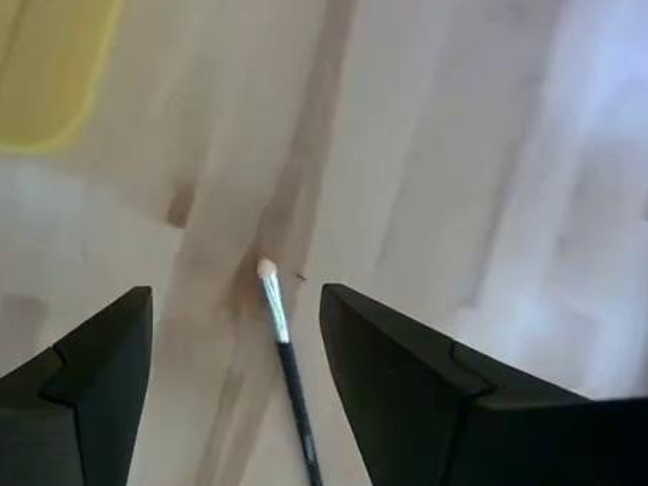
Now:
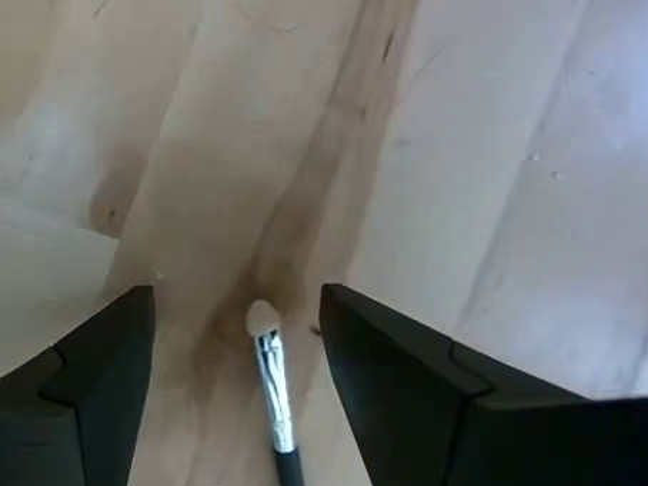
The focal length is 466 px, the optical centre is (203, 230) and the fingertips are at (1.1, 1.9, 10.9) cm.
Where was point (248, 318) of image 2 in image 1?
[258, 269]
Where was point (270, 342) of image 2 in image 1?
[271, 280]
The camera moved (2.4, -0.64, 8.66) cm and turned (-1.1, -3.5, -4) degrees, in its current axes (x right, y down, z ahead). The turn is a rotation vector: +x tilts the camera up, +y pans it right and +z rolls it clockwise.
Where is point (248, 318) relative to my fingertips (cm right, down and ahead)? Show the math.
Same point in image 1: (258, 269)
Lens distortion: small
Without the rotation = (258, 269) rotated by (1.1, 3.5, 4) degrees = (284, 265)
Parallax in y = 265 - 318 = -53 px
Pixels from centre = 265 - 230 = 35 px
Depth = (focal length * move down - pixels from centre * move ahead) / parallax = (466 * (-0.64) - 35 * 8.66) / (-53) = (-298.24 - 303.1) / (-53) = -601.34 / (-53) = 11.3 cm
Right of the camera = (x - centre x) * depth / focal length = (248 - 203) * 11.3 / 466 = 1.1 cm
Down from the camera = (y - centre y) * depth / focal length = (318 - 230) * 11.3 / 466 = 2.1 cm
Offset = (right, down, depth) - fingertips = (1.1, 2.1, 11.3) - (1.1, 1.9, 10.9) = (0.0, 0.2, 0.4) cm
Between the fingers? yes
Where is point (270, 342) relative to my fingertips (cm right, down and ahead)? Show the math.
Same point in image 1: (271, 280)
Lens distortion: small
Without the rotation = (271, 280) rotated by (1.1, 3.5, 4) degrees = (297, 277)
Parallax in y = 277 - 342 = -65 px
Pixels from centre = 277 - 230 = 47 px
Depth = (focal length * move down - pixels from centre * move ahead) / parallax = (466 * (-0.64) - 47 * 8.66) / (-65) = (-298.24 - 407.02) / (-65) = -705.26 / (-65) = 10.9 cm
Right of the camera = (x - centre x) * depth / focal length = (270 - 203) * 10.9 / 466 = 1.6 cm
Down from the camera = (y - centre y) * depth / focal length = (342 - 230) * 10.9 / 466 = 2.6 cm
Offset = (right, down, depth) - fingertips = (1.6, 2.6, 10.9) - (1.1, 1.9, 10.9) = (0.5, 0.7, 0.0) cm
Between the fingers? yes
